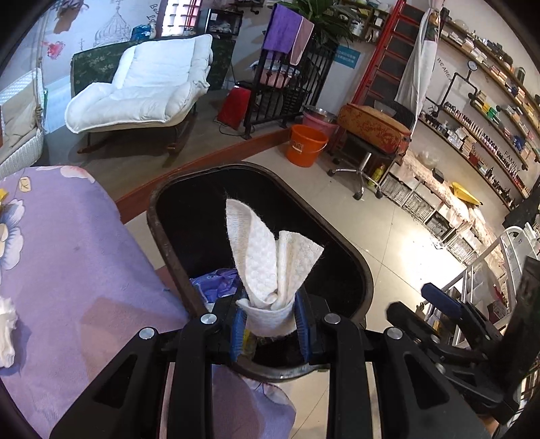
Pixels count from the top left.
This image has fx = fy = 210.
### What's the orange bucket's width in centimeters? Return JSON.
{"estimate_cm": 24.1}

### Which of the white paper towel or the orange bucket is the shorter distance from the camera? Return JSON.
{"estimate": "white paper towel"}

### Which has more distance from the camera: the dark brown trash bin or the wheeled stool? Return JSON.
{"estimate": "wheeled stool"}

